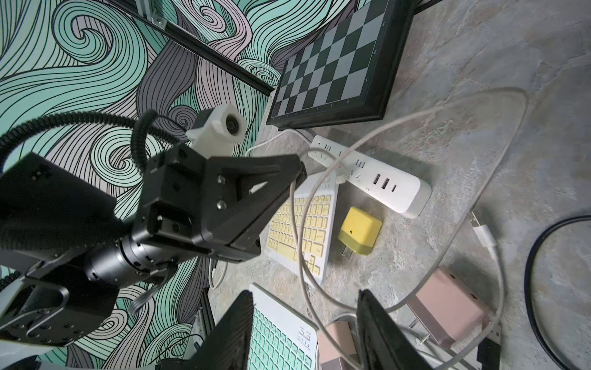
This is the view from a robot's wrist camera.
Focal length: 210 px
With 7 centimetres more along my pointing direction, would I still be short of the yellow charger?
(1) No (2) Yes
2
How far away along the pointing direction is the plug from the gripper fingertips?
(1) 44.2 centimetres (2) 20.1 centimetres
2
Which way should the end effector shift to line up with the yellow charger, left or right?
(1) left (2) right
2
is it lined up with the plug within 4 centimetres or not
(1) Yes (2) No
2
